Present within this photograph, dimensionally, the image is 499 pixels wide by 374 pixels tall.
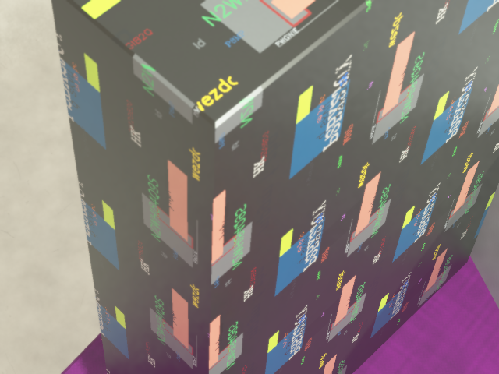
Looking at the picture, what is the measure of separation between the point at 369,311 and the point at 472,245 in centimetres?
9.2

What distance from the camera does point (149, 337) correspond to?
1.370 ft

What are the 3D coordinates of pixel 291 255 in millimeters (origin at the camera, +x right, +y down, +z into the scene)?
(13, 20, 377)

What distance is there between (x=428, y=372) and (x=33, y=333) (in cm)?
105.3

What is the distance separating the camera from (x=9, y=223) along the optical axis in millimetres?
1631

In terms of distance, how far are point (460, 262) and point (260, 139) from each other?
300mm

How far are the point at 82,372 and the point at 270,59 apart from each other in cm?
30.4

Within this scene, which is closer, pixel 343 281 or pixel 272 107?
pixel 272 107

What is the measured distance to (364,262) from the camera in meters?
0.45

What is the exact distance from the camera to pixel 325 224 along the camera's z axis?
38.3 centimetres

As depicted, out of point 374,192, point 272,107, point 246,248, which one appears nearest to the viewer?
point 272,107

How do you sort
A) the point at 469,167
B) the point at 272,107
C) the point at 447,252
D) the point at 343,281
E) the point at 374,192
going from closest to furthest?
1. the point at 272,107
2. the point at 374,192
3. the point at 343,281
4. the point at 469,167
5. the point at 447,252

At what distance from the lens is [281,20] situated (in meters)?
0.29

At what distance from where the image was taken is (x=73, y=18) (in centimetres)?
29.6

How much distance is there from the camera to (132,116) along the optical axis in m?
0.31

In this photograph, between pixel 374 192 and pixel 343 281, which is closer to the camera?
pixel 374 192

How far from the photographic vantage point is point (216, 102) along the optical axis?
27.8cm

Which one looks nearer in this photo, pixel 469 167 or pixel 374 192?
pixel 374 192

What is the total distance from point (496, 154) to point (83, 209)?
18.5 cm

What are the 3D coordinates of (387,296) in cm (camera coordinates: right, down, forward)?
(5.6, 4.5, 51.2)

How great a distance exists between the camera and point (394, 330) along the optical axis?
569mm

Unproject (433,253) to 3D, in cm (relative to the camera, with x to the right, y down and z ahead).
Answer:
(7.6, 2.8, 52.4)

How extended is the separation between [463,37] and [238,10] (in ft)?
0.32
